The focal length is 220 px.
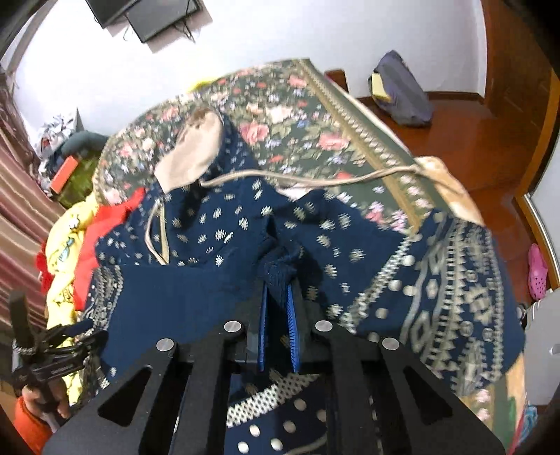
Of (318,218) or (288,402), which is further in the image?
(318,218)

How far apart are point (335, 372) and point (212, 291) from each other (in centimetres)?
14.7

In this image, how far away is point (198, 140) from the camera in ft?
1.033

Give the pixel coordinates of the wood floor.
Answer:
[455, 133]

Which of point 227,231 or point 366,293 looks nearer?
point 366,293

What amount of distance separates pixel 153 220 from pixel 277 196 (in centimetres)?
17.0

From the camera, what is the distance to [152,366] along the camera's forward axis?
53mm

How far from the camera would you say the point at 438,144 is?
0.843 metres

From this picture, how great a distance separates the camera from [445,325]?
10.5 centimetres

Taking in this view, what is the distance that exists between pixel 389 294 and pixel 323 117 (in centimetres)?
34.1

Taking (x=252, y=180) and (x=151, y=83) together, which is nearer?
(x=252, y=180)

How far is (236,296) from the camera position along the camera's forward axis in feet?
0.559

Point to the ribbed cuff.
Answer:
(280, 270)

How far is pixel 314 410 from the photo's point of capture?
0.346 feet

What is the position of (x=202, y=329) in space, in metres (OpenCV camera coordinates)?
(-0.060, 0.083, 0.163)

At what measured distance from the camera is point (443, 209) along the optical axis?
16.5 cm

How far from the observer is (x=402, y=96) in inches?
34.30

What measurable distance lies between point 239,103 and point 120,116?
1389 mm

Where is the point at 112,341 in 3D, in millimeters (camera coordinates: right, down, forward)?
(-199, 137, 186)
